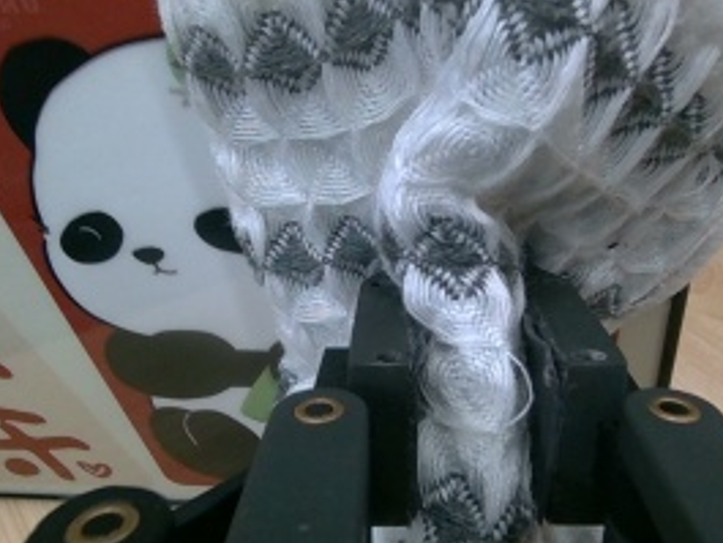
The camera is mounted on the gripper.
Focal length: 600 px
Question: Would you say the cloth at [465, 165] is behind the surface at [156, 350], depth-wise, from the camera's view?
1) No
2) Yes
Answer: 1

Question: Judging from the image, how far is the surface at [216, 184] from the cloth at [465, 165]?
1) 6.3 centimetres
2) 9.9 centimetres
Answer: 1

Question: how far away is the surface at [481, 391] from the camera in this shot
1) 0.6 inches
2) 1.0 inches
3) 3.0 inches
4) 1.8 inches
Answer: 3

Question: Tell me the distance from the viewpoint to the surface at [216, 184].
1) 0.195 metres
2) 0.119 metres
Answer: 2

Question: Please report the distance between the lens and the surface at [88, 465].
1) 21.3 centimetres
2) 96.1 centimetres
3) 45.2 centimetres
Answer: 1

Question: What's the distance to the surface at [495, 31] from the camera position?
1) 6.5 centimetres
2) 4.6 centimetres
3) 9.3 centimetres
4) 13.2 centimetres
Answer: 1

